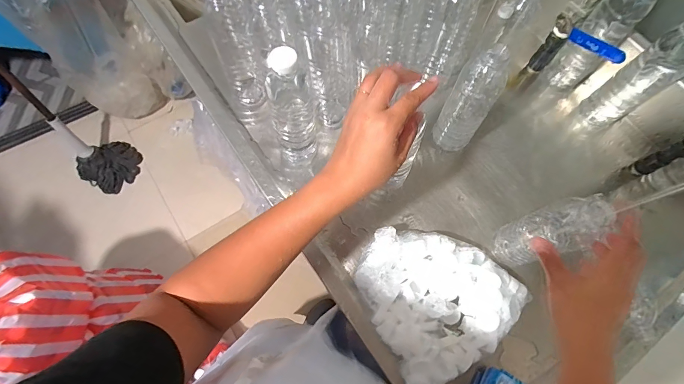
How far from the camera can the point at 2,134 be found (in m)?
1.576

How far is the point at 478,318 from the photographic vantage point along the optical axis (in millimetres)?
454

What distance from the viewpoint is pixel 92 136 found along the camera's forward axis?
1.610 metres

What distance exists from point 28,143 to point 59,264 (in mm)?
972

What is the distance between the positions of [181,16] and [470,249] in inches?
26.69

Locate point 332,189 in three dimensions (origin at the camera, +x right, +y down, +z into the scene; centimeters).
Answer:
(-0.9, -0.2, 33.7)

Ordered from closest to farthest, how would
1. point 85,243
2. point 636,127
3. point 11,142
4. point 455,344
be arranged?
point 455,344 < point 636,127 < point 85,243 < point 11,142

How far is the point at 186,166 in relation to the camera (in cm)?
155.8

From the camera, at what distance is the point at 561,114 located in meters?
0.626

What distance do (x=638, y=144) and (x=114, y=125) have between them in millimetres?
1862

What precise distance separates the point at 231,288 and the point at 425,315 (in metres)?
0.265

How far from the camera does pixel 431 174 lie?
21.95 inches

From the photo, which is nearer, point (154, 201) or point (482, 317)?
point (482, 317)

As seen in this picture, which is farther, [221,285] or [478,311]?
[478,311]

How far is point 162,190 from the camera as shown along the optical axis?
153.8 cm

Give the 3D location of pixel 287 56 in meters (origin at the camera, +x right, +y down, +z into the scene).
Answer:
(-0.060, -0.150, 0.380)

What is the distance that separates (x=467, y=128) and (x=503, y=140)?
0.137 m

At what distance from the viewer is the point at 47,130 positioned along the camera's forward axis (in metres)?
1.516

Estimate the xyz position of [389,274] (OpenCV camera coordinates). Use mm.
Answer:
(68, 117, 466)

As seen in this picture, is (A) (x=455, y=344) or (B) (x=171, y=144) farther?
(B) (x=171, y=144)

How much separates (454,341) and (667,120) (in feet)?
1.645

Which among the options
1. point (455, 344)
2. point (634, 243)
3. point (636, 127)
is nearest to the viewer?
point (634, 243)

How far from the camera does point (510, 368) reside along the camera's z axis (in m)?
0.456
